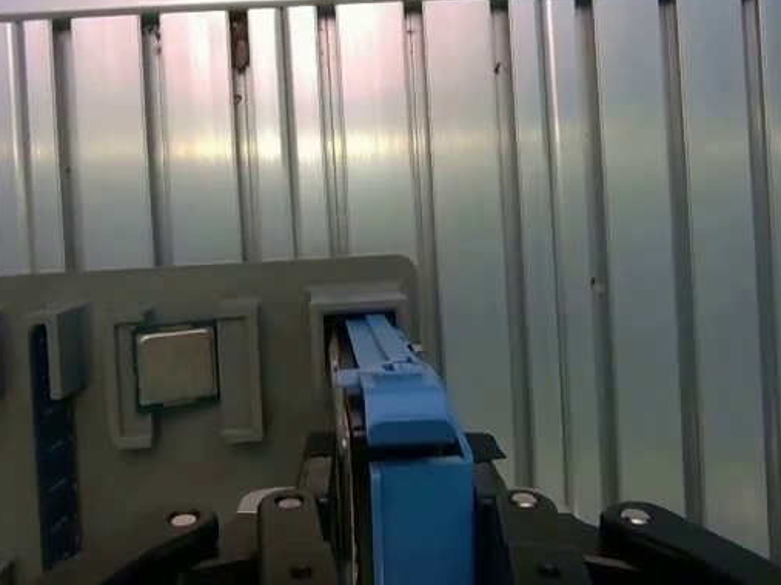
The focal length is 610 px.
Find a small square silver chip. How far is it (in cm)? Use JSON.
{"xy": [173, 357], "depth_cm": 25.8}
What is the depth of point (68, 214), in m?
0.278
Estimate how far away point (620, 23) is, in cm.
28.4
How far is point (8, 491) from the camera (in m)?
0.265
